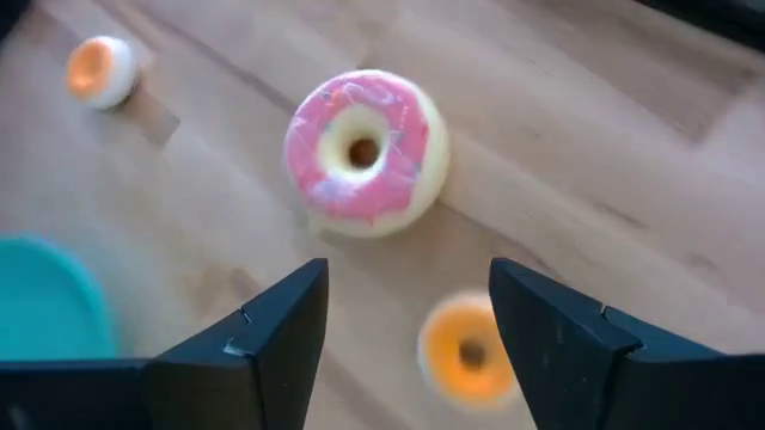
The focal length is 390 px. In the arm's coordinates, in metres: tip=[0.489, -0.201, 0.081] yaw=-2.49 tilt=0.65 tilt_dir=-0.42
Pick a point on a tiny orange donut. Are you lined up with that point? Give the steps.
Tiny orange donut: pixel (470, 351)
Where the gripper would land if it went straight down: (462, 284)
Error right in the image ≈ 0.004 m
Error up in the image ≈ -0.029 m
Image right, in the arm's axes = (cos(yaw), sin(yaw)) = (cos(-2.49), sin(-2.49)) = (-0.795, -0.606)
Image up, in the arm's axes = (-sin(yaw), cos(yaw)) = (0.606, -0.795)
Move = error right · image right + error up · image up = 0.004 · (-0.795, -0.606) + (-0.029) · (0.606, -0.795) = (-0.021, 0.021) m
Goal = tip + move = (0.489, -0.201) + (-0.021, 0.021) = (0.468, -0.180) m
Length of the move = √((-0.021)² + 0.021²) = 0.030 m
Lined up (within 0.02 m)? 0.030 ≥ 0.02, so no
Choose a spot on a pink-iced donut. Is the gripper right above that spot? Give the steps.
Pink-iced donut: pixel (363, 151)
Where the gripper would land if it went straight down: (462, 284)
Error right in the image ≈ -0.044 m
Error up in the image ≈ 0.065 m
Image right, in the arm's axes = (cos(yaw), sin(yaw)) = (cos(-2.49), sin(-2.49)) = (-0.795, -0.606)
Image up, in the arm's axes = (-sin(yaw), cos(yaw)) = (0.606, -0.795)
Move = error right · image right + error up · image up = -0.044 · (-0.795, -0.606) + 0.065 · (0.606, -0.795) = (0.074, -0.025) m
Goal = tip + move = (0.489, -0.201) + (0.074, -0.025) = (0.563, -0.226) m
Length of the move = √(0.074² + (-0.025)²) = 0.078 m
Lined up (within 0.02 m)? 0.078 ≥ 0.02, so no
